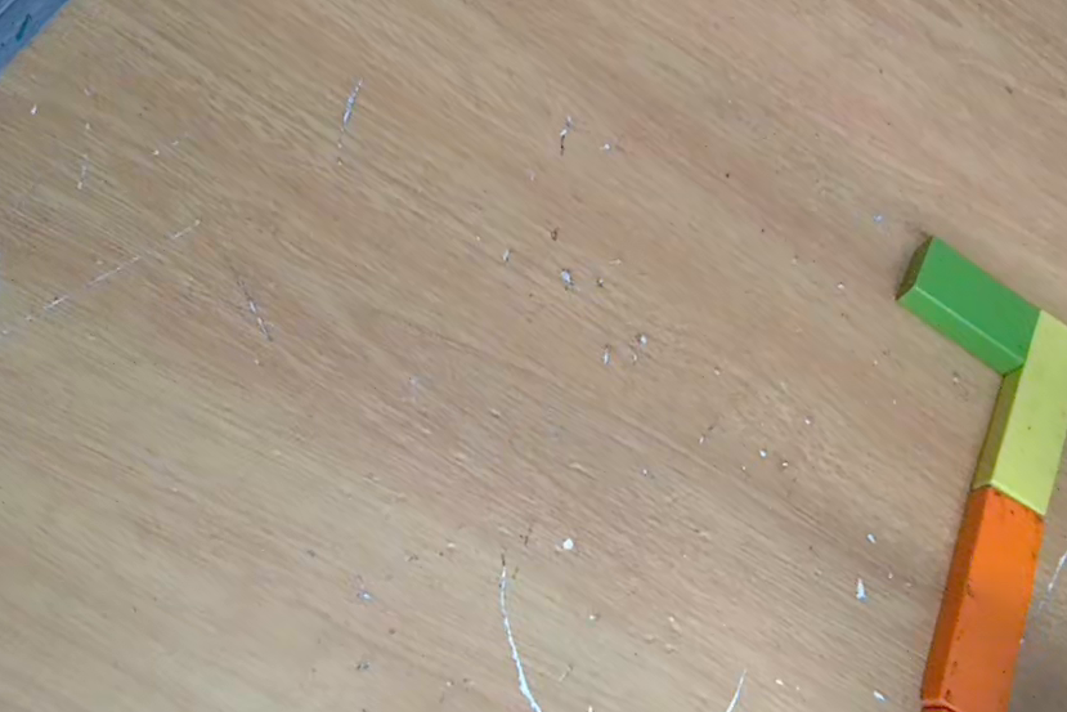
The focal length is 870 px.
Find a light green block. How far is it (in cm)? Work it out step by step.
Location: (954, 295)
Endpoints: (910, 264), (1027, 349)
Apparent size = √((1027 - 910)² + (349 - 264)²) = 145 px
Physical size ≈ 6.4 cm
Depth = focal length × physical size / apparent size = 870 × 6.4 / 145 = 38.4 cm
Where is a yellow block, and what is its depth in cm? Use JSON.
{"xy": [1039, 392], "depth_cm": 38.6}
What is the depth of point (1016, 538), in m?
0.359
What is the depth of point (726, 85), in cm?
39.7
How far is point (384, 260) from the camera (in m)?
0.322
